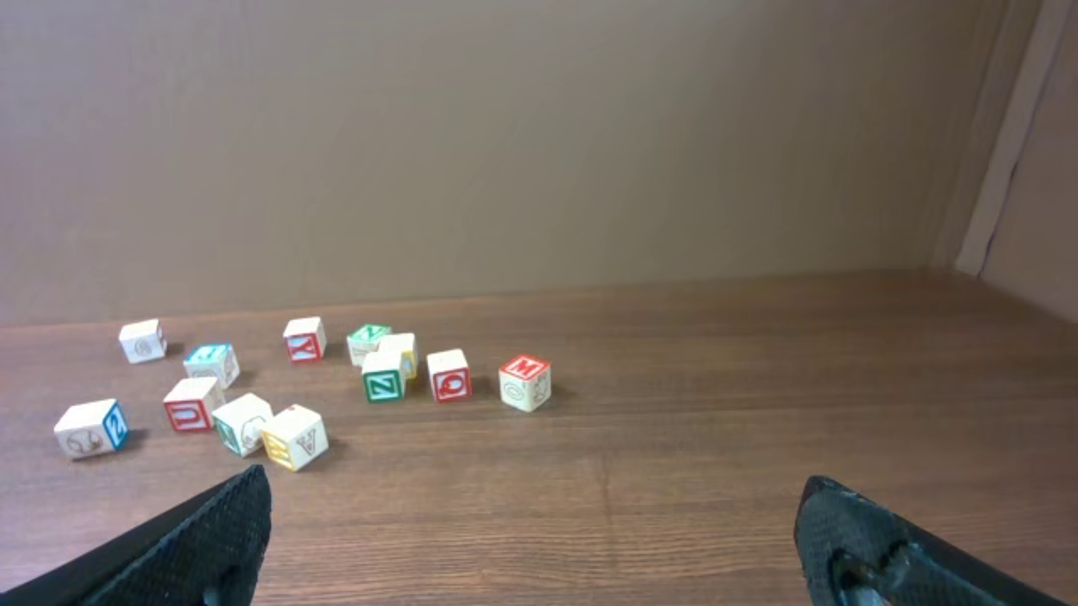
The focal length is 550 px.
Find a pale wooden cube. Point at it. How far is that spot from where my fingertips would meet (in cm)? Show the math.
Where the fingertips would meet: at (532, 501), depth ≈ 9.5 cm
Pale wooden cube: at (91, 428), depth ≈ 39.1 cm
Ahead = object depth − fingertip depth = 39.1 − 9.5 = 29.6 cm
Right of the fingertips ≈ -32.0 cm
Down from the fingertips ≈ 5.7 cm
Straight-line distance = √(ahead² + right² + down²) = √(29.6² + (-32.0)² + 5.7²) = 44.0 cm
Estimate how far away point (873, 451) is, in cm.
36.3
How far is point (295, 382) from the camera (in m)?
0.48
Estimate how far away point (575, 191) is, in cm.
58.9
